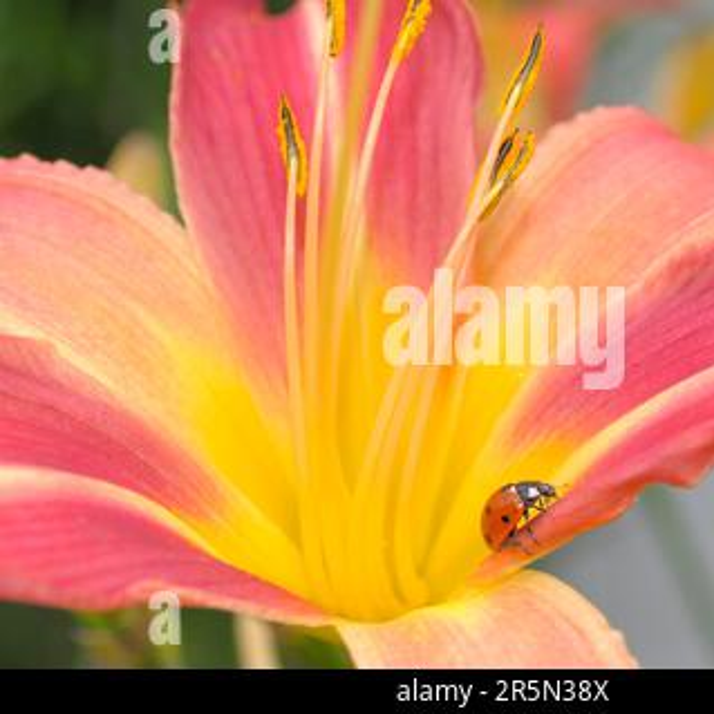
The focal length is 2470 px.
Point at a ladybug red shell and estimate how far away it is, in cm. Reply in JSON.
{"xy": [515, 511], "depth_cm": 18.5}
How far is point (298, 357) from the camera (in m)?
0.203
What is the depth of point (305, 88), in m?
0.219
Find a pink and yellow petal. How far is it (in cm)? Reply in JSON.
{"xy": [614, 204], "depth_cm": 20.9}
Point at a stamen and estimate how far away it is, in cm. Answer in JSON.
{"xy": [292, 146], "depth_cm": 20.0}
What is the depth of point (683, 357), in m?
0.189
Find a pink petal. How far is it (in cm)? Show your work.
Position in the image: (495, 632)
Endpoints: (343, 639), (616, 632)
Apparent size = √((616 - 343)² + (639 - 632)²) = 273 px
Real size ≈ 2.0 cm
Distance = focal length · real size / apparent size = 2470 · 2.0 / 273 = 18.1 cm
